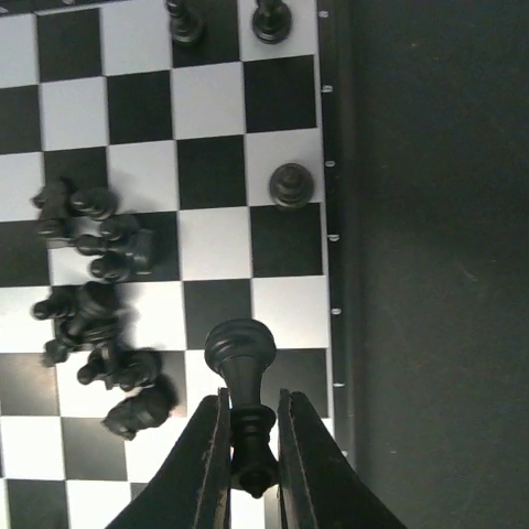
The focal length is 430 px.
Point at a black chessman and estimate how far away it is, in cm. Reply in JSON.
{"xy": [278, 33], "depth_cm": 18.0}
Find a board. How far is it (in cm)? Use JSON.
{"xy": [13, 101], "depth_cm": 20.1}
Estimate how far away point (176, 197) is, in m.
0.193
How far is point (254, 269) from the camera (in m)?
0.190
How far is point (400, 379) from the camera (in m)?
0.200
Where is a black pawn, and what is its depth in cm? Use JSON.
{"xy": [292, 181], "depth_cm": 17.7}
